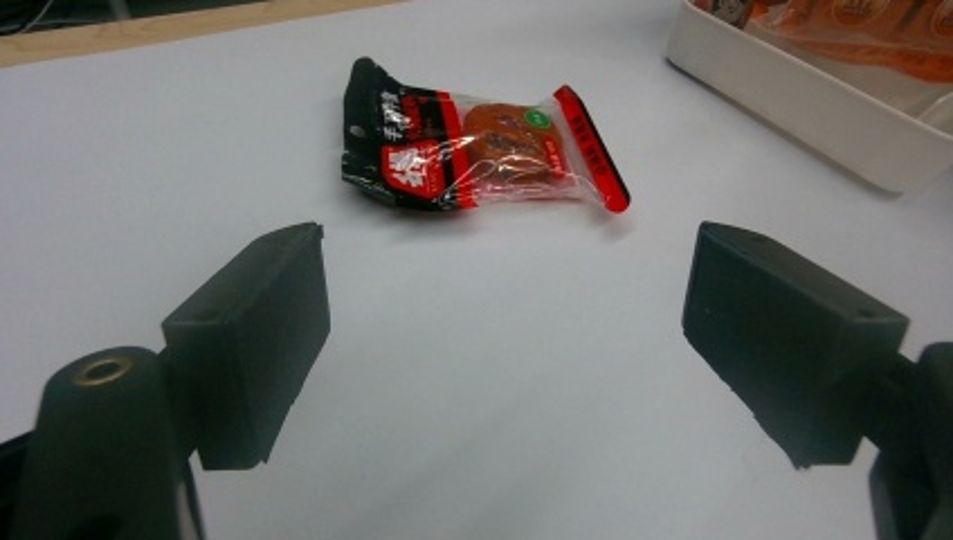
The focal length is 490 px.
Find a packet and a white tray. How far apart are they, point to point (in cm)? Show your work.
Packet: pixel (448, 151), depth: about 26.8 cm
White tray: pixel (895, 151), depth: about 31.7 cm
Difference in the image plane: about 29.0 cm
Depth difference = 31.7 - 26.8 = 4.9 cm
Total distance = sqrt(difference in the image plane^2 + depth difference^2) = sqrt(29.0^2 + 4.9^2) = 29.4 cm
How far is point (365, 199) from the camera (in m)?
0.256
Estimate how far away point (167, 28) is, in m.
0.338
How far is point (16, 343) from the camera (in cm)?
17.9
